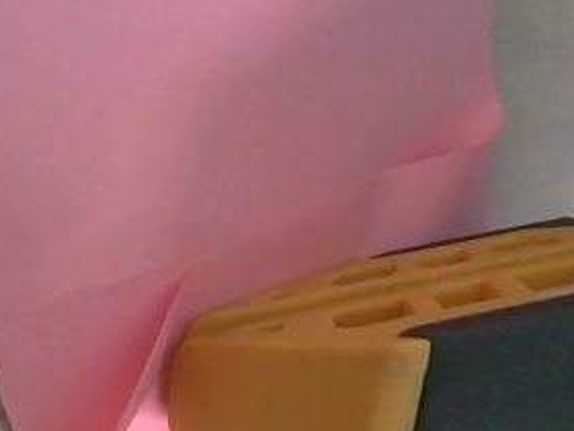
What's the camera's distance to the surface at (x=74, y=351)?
10.2 centimetres
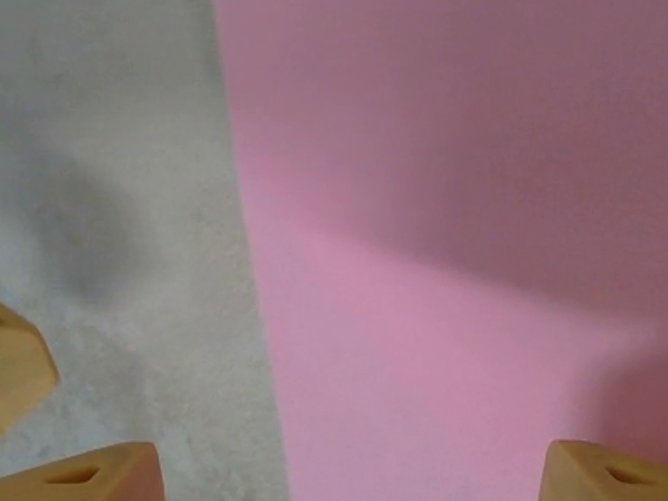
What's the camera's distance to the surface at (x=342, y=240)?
13.2 centimetres
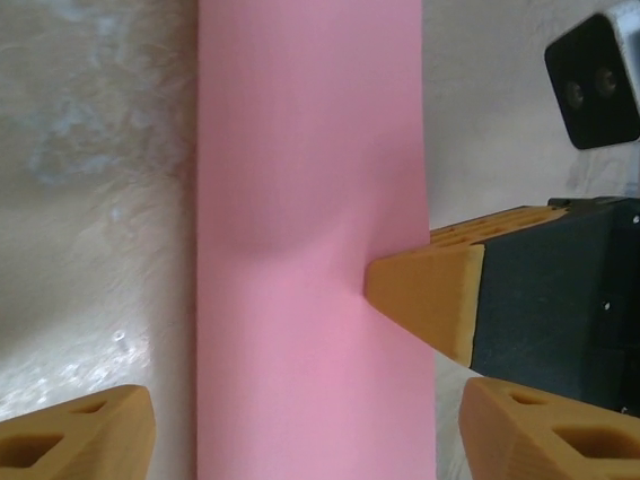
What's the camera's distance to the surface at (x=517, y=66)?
26.8 centimetres
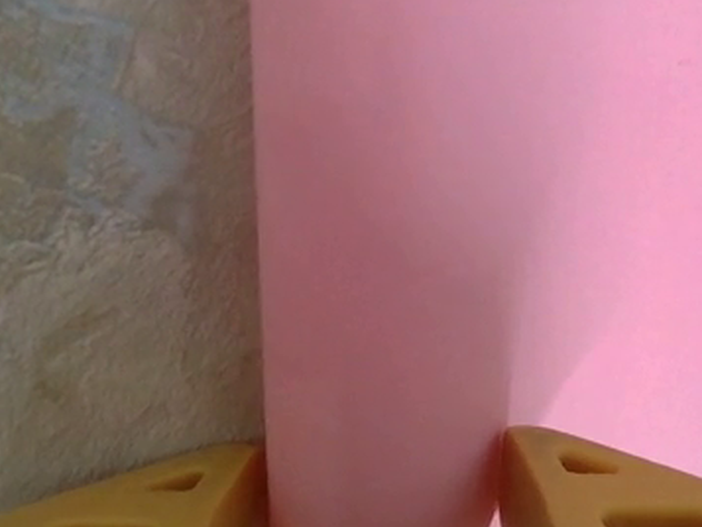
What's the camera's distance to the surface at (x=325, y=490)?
8.8 centimetres
